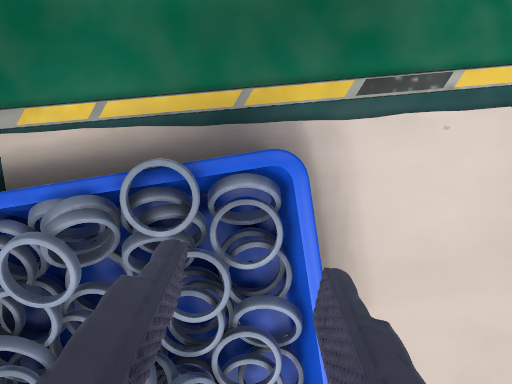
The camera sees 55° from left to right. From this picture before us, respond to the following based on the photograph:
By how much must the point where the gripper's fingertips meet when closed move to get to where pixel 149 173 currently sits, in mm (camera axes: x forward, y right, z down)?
(111, -67, -49)

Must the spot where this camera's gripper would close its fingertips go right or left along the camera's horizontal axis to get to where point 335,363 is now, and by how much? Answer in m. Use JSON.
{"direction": "right", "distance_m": 0.027}

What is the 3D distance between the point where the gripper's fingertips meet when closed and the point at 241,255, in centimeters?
15.7

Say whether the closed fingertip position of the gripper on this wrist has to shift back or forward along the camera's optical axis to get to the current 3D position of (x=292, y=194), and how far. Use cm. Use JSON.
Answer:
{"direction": "forward", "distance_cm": 11.6}

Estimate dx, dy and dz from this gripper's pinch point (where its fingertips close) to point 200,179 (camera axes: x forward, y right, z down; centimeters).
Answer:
(11.6, -3.4, -4.5)

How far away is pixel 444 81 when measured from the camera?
1.139 ft

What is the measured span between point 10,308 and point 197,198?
5.95 inches

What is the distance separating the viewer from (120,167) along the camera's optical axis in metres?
0.356

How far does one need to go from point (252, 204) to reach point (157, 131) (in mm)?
89

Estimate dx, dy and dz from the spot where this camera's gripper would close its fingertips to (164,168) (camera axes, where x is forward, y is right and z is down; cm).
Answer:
(11.1, -5.7, -5.2)

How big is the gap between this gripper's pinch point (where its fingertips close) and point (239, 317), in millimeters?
147

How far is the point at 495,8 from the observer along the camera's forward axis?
344 millimetres

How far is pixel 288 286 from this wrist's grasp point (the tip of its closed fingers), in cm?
14.6

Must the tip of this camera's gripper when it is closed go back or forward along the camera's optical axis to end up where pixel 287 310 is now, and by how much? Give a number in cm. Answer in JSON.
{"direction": "forward", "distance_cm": 12.9}

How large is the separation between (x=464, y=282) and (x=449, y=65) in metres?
0.160

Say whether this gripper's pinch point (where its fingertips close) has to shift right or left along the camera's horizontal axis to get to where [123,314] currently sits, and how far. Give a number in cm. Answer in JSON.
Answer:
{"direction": "left", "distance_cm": 3.3}

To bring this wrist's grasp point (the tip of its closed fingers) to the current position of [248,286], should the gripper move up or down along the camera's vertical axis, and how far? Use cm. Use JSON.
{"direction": "down", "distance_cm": 3.3}

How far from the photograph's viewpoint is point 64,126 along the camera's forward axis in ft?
1.161

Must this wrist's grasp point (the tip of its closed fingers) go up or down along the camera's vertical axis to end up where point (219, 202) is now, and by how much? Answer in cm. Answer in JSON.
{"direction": "up", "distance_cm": 3.0}

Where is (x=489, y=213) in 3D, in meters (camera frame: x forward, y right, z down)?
(0.359, 0.171, 0.016)
